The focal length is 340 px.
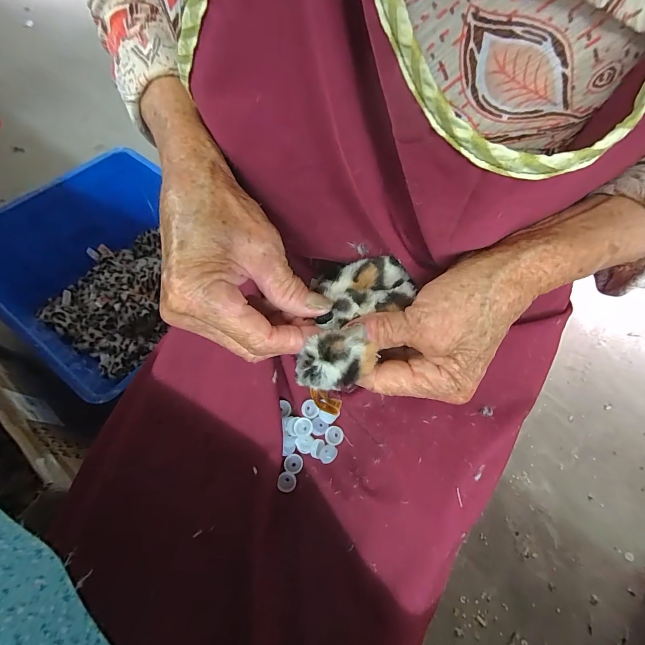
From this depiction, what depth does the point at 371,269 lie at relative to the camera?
0.22 metres

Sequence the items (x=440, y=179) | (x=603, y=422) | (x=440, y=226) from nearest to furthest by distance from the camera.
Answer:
1. (x=440, y=179)
2. (x=440, y=226)
3. (x=603, y=422)

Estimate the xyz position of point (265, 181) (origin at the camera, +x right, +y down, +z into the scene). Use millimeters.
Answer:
(-33, -84, 210)

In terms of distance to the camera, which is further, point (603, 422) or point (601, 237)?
point (603, 422)

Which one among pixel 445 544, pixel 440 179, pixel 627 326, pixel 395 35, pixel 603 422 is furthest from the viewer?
pixel 627 326

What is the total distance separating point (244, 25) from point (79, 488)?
0.32m

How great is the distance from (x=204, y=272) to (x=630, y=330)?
1347 mm

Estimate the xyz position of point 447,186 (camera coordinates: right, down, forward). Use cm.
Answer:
(5.1, -5.5, 13.7)

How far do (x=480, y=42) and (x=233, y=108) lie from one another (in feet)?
0.39

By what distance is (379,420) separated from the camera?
267mm

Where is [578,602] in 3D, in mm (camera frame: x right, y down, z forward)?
(559, 610, 678)

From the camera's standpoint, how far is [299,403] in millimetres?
309

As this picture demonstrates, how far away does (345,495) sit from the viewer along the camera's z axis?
0.26 m

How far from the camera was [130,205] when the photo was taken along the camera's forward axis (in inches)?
43.72

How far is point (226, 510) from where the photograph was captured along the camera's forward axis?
0.904 feet

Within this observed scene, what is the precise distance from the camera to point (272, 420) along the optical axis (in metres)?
0.30

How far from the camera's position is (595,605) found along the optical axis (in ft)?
2.21

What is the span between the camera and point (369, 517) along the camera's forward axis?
9.38 inches

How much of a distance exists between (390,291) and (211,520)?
0.23 metres

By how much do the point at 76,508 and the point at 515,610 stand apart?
33.94 inches

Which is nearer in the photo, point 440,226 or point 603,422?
point 440,226

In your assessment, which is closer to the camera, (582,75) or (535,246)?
(582,75)

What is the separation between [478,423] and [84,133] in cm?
208.6
